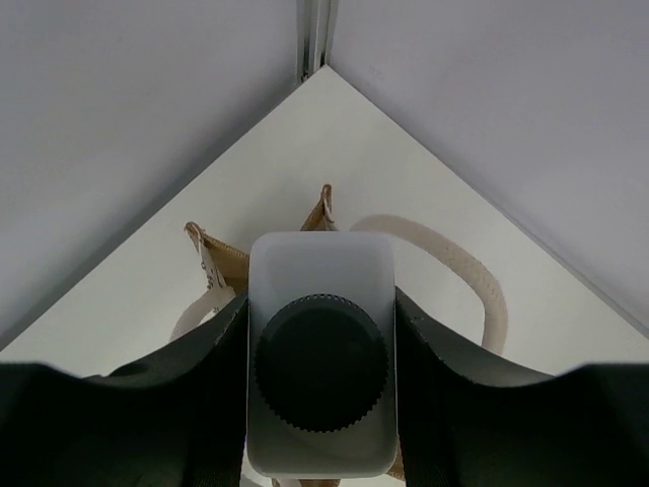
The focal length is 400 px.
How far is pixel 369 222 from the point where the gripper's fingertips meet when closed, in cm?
30.8

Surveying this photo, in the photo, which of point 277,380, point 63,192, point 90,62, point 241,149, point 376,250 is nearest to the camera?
point 277,380

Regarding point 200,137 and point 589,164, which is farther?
point 200,137

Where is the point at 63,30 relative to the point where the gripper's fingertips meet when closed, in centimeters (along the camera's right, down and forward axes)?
(-15.6, -14.6, 8.4)

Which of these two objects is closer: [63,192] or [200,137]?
[63,192]

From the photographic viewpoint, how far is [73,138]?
0.30 m

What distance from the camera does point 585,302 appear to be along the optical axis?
0.45 meters

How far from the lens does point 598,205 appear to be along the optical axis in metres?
0.37

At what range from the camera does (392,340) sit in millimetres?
118

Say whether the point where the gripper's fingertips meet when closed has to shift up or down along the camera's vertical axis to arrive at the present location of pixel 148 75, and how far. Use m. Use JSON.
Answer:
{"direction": "up", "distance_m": 0.153}

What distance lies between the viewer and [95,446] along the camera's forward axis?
1.81 inches

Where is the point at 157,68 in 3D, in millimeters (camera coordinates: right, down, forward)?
(-136, -142, 314)

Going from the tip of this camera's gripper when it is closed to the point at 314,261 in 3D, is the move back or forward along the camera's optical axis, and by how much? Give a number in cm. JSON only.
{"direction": "back", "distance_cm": 2.6}

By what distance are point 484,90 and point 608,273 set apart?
0.25 metres

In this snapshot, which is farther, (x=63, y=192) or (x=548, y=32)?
(x=63, y=192)

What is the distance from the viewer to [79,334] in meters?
0.40

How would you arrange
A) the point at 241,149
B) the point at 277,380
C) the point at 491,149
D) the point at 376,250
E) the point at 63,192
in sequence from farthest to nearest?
the point at 241,149 → the point at 491,149 → the point at 63,192 → the point at 376,250 → the point at 277,380

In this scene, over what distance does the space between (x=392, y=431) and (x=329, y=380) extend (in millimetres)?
34

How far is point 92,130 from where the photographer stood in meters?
0.31

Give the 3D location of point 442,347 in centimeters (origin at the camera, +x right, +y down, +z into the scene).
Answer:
(2.5, 2.2, 8.7)

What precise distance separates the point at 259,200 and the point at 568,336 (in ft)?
1.24

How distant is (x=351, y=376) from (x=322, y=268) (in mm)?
37

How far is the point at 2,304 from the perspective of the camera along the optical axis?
1.231ft

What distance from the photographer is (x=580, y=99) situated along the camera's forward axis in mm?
301

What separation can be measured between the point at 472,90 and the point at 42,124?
0.35 meters

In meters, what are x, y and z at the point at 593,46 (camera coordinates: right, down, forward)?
(0.180, -0.136, 0.265)

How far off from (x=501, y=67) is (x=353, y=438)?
327 mm
